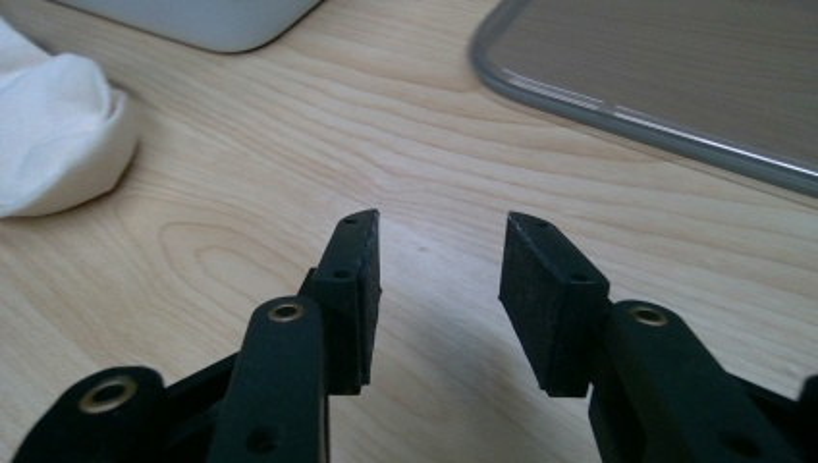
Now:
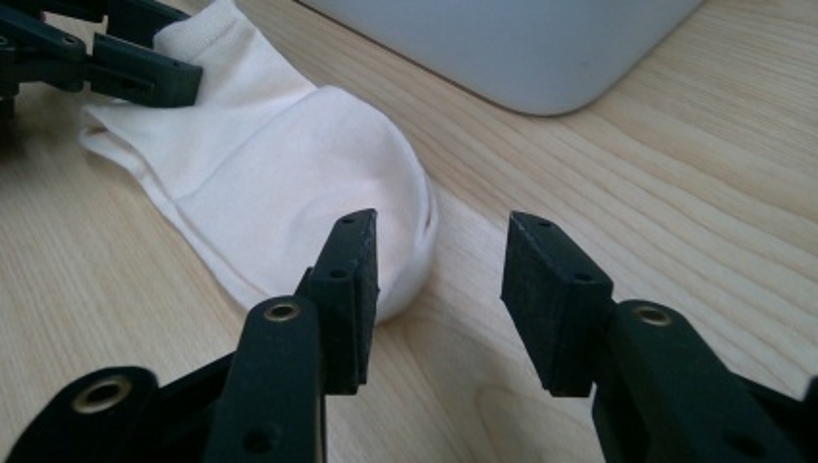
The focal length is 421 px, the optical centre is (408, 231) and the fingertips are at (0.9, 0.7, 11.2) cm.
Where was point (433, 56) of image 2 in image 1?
[153, 22]
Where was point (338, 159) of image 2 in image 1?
[66, 103]
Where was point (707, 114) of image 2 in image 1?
[356, 31]
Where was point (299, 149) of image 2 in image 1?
[34, 102]
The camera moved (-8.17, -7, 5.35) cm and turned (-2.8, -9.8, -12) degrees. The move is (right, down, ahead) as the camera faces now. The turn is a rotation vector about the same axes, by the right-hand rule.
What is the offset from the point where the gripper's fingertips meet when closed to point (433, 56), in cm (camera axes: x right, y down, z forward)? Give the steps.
Same point in image 1: (153, 22)
Lens distortion: small
Corrected for the turn = (153, 22) rotated by (2.8, 9.8, 12) degrees = (284, -27)
Parallax in x = 284 - 433 = -149 px
Pixels from centre = 284 - 408 = -124 px
Depth = (focal length * move right - pixels from centre * move ahead) / parallax = (421 * (-8.17) - (-124) * 5.35) / (-149) = (-3439.57 - (-663.4)) / (-149) = -2776.17 / (-149) = 18.6 cm
Right of the camera = (x - centre x) * depth / focal length = (433 - 408) * 18.6 / 421 = 1.1 cm
Down from the camera = (y - centre y) * depth / focal length = (56 - 231) * 18.6 / 421 = -7.7 cm
From the fingertips = (right, down, depth) - fingertips = (1.1, -7.7, 18.6) - (0.9, 0.7, 11.2) = (0.2, -8.4, 7.4) cm
Would closing now pinch that exact spot? no
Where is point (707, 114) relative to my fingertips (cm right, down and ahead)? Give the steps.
Same point in image 1: (356, 31)
Lens distortion: small
Corrected for the turn = (356, 31) rotated by (2.8, 9.8, 12) degrees = (473, 6)
Parallax in x = 473 - 707 = -234 px
Pixels from centre = 473 - 408 = 65 px
Depth = (focal length * move right - pixels from centre * move ahead) / parallax = (421 * (-8.17) - 65 * 5.35) / (-234) = (-3439.57 - 347.75) / (-234) = -3787.32 / (-234) = 16.2 cm
Right of the camera = (x - centre x) * depth / focal length = (707 - 408) * 16.2 / 421 = 11.5 cm
Down from the camera = (y - centre y) * depth / focal length = (114 - 231) * 16.2 / 421 = -4.5 cm
From the fingertips = (right, down, depth) - fingertips = (11.5, -4.5, 16.2) - (0.9, 0.7, 11.2) = (10.6, -5.2, 5.0) cm
Would closing now pinch that exact spot? no
